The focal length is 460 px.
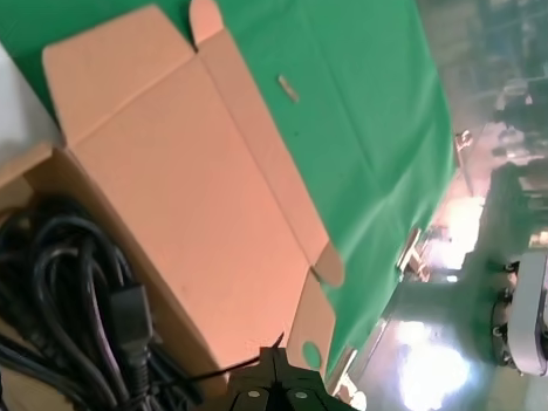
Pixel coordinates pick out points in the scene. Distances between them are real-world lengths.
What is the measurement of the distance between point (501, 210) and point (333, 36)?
3.42m

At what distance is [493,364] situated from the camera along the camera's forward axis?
3203mm

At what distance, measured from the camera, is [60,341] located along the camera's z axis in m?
0.22

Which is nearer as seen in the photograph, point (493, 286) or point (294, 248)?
point (294, 248)

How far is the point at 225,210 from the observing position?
0.35 m

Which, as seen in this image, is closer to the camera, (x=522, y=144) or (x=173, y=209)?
(x=173, y=209)

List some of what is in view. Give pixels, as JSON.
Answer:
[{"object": "thin black cord strand", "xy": [239, 365]}]

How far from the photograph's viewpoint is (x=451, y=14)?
2914mm

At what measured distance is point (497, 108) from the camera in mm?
3509

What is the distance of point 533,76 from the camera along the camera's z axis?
4.29 m

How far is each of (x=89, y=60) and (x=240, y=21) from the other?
19.0cm

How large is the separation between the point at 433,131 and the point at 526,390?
3.71 m

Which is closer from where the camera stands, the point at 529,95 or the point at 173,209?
the point at 173,209

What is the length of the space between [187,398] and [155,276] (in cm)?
9.1

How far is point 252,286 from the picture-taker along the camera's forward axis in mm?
354

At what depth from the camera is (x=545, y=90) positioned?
454.3 cm

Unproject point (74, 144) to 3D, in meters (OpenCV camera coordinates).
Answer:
(-0.104, -0.032, 0.232)

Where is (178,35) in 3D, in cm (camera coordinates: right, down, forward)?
(-7.4, -13.1, 34.6)
